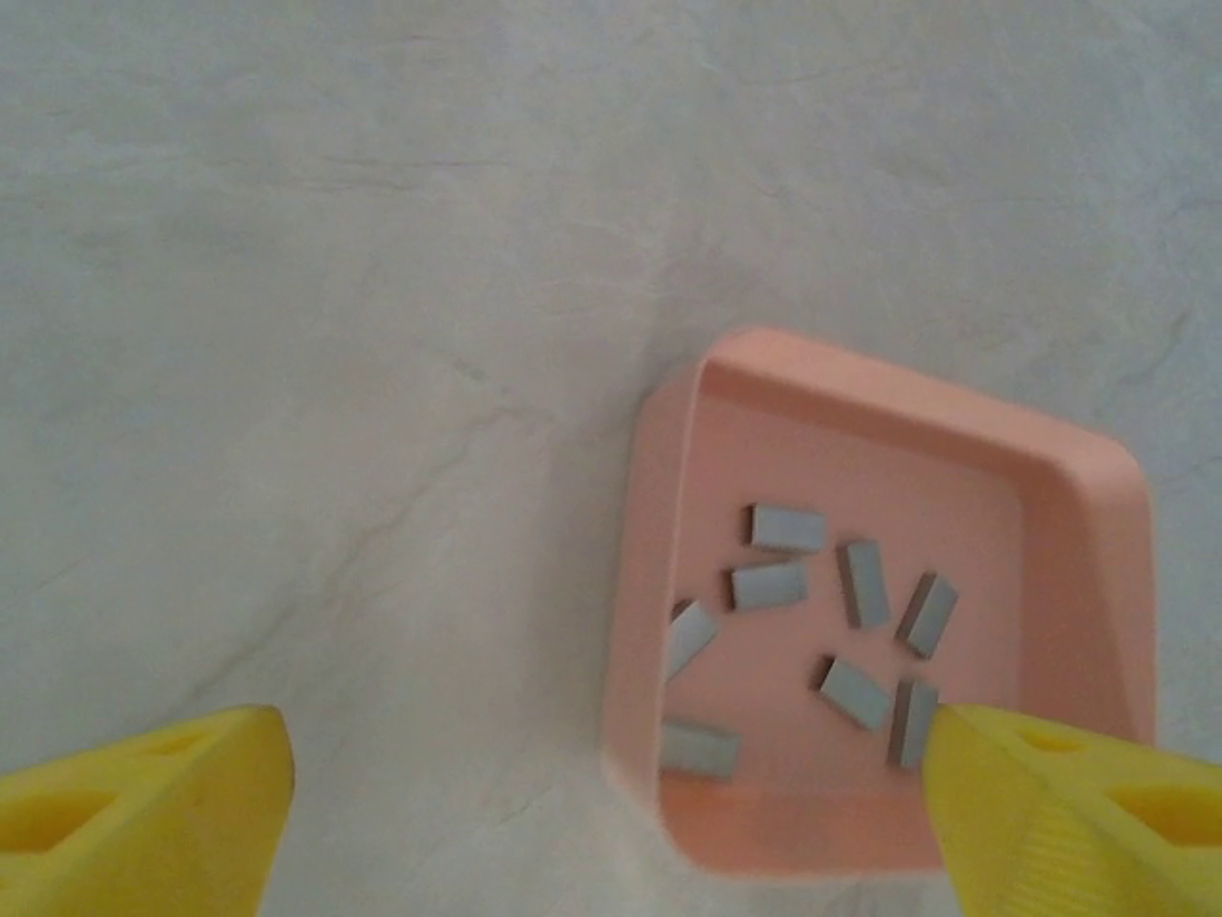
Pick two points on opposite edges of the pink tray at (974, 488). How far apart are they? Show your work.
Real span ~ 13.4 cm
Edges: (861, 869), (918, 376)
Span in pixels = sqrt((918 - 861)**2 + (869 - 376)**2) = 496 px
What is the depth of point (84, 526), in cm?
16.0
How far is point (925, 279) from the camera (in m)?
0.28
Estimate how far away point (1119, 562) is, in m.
0.25
